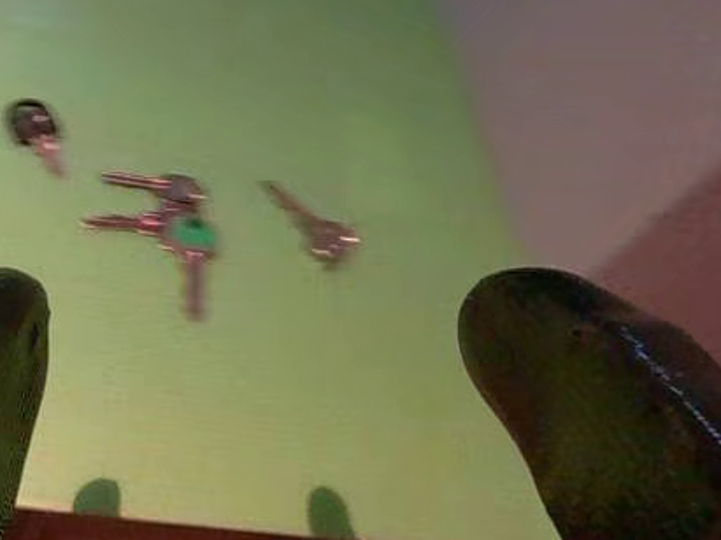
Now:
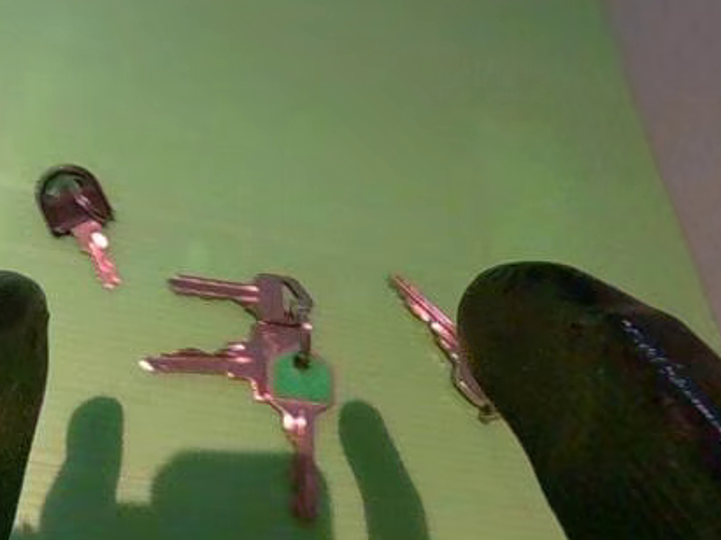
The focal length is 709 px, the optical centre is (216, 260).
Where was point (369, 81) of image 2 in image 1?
[250, 55]
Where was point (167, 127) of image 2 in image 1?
[98, 79]
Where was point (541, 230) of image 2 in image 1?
[377, 156]
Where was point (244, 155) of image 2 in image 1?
[155, 99]
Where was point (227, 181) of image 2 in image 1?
[142, 115]
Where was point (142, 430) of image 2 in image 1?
[82, 262]
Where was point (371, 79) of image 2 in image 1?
[252, 54]
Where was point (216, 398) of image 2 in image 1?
[134, 246]
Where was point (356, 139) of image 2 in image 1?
[240, 92]
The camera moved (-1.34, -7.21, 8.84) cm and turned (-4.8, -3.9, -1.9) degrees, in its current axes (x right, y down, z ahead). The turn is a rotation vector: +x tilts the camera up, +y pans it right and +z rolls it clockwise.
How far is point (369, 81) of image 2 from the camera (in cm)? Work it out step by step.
Same point in image 1: (250, 55)
Lens distortion: small
With the camera's turn undone = (250, 55) rotated by (4.8, 3.9, 1.9) degrees = (308, -10)
Parallax in y = -10 - 81 = -91 px
Pixels from centre = -10 - 260 = -270 px
Depth = (focal length * move down - pixels from centre * move ahead) / parallax = (709 * (-7.21) - (-270) * 8.84) / (-91) = (-5111.89 - (-2386.8)) / (-91) = -2725.09 / (-91) = 29.9 cm
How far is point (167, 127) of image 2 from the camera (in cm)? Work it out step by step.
Same point in image 1: (98, 79)
Lens distortion: small
With the camera's turn undone = (98, 79) rotated by (4.8, 3.9, 1.9) degrees = (152, 13)
Parallax in y = 13 - 127 = -114 px
Pixels from centre = 13 - 260 = -247 px
Depth = (focal length * move down - pixels from centre * move ahead) / parallax = (709 * (-7.21) - (-247) * 8.84) / (-114) = (-5111.89 - (-2183.48)) / (-114) = -2928.41 / (-114) = 25.7 cm
